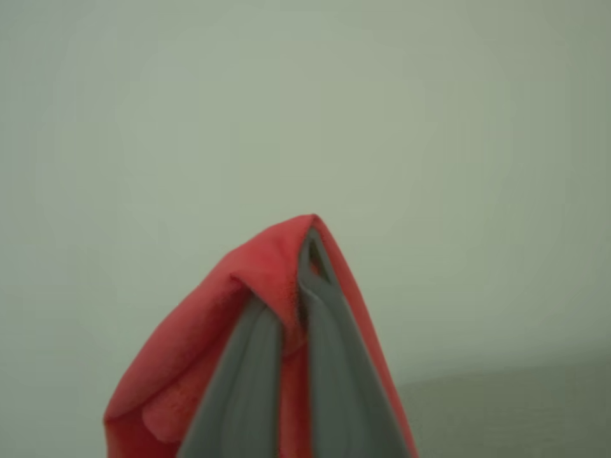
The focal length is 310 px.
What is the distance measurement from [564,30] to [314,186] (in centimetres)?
38.4

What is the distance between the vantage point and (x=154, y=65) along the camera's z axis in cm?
45.5

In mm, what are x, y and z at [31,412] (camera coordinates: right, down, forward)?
(-636, 430, 661)

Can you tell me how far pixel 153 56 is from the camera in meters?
0.452

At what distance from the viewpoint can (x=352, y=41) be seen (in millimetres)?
434

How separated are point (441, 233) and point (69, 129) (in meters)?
0.626

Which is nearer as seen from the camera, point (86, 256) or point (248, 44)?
point (248, 44)

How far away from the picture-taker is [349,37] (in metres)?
0.434

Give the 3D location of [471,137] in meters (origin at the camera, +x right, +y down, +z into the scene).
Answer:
(0.234, -0.130, 0.461)

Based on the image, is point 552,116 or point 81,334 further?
point 81,334

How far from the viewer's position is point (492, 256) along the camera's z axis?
50.5cm

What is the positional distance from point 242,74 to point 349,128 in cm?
17.5

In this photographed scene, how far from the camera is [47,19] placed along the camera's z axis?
0.438m

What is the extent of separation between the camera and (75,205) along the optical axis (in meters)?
0.526

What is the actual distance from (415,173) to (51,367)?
818mm

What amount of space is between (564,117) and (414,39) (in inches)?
9.16

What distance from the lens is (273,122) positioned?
47.2 centimetres

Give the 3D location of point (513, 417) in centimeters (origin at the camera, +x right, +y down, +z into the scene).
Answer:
(22.6, 20.5, 35.2)

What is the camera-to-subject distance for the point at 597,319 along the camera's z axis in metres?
0.521

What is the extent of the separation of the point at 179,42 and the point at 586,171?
61.2 cm
